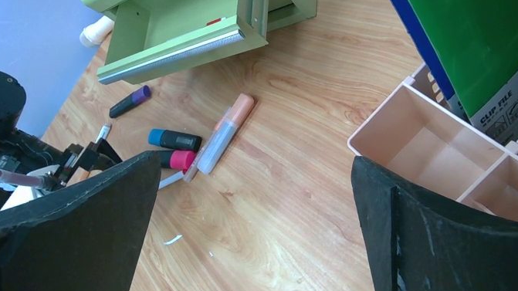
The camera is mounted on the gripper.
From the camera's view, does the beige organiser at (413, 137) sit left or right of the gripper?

right

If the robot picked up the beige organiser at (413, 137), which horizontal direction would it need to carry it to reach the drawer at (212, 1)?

left

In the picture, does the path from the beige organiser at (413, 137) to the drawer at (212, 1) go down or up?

up

